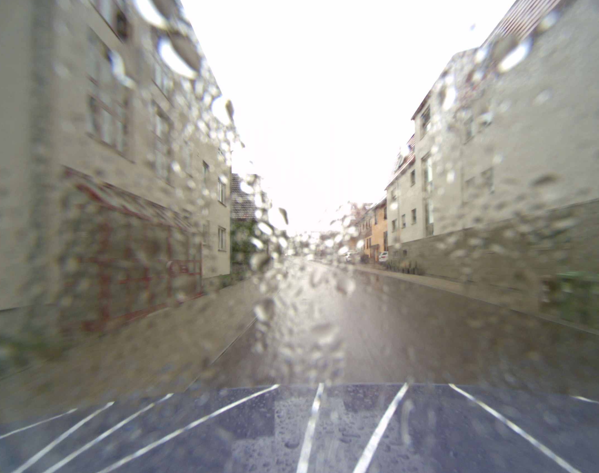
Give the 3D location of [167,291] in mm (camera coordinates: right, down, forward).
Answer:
(-3385, 1453, 6877)

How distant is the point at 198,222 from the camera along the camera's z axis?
38.4ft

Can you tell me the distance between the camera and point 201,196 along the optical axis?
39.6ft

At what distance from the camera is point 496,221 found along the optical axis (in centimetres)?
946

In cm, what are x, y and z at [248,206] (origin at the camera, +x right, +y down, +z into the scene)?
(-426, -253, 2270)

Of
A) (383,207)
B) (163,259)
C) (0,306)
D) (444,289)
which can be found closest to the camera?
(0,306)

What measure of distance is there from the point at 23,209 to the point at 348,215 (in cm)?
4849

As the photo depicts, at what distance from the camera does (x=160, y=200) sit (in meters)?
8.16

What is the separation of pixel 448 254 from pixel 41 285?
15.1m

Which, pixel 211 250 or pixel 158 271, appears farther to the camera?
pixel 211 250

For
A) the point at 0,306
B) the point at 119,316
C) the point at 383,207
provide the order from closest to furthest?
the point at 0,306 < the point at 119,316 < the point at 383,207

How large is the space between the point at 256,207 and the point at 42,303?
1828cm

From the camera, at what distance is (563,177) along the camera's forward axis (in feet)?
22.2

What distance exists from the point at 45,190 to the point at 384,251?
2716 cm

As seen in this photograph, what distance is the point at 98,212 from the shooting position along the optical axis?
15.5 feet

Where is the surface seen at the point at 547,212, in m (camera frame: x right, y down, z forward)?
(7.72, -0.74, 7.23)

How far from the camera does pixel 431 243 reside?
15182 millimetres

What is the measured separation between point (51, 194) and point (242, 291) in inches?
286

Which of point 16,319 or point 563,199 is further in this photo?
point 563,199

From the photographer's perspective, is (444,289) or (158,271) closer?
(158,271)

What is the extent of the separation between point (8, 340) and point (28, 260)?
4.05ft

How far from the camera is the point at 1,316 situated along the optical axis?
4.08 metres

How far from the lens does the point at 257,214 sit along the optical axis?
21.6m
